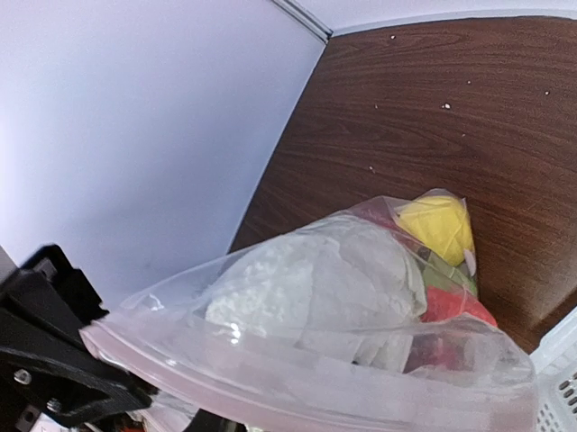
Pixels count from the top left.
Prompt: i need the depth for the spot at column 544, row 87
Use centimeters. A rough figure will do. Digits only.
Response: 25

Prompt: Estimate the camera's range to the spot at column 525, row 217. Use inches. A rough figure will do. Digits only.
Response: 10

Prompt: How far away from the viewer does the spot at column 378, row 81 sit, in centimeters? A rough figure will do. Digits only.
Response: 47

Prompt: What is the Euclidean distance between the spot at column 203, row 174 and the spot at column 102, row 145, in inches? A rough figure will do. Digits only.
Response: 9

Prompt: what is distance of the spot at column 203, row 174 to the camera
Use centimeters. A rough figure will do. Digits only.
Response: 63

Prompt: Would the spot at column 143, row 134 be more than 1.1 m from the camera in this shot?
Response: no

